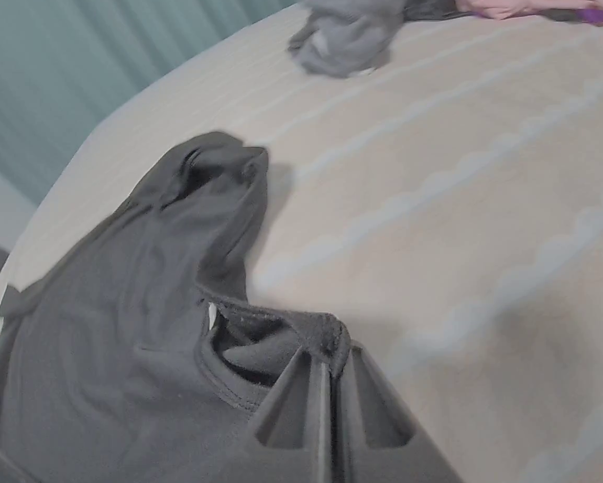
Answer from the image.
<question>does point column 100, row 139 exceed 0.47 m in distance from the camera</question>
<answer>Yes.</answer>
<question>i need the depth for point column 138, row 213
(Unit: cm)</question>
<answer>28.1 cm.</answer>
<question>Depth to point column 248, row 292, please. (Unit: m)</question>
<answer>0.171 m.</answer>
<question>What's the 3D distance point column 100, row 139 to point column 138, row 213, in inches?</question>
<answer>31.7 in.</answer>
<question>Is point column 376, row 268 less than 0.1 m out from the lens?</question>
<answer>No.</answer>
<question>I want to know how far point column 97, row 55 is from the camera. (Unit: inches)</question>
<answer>42.2 in.</answer>
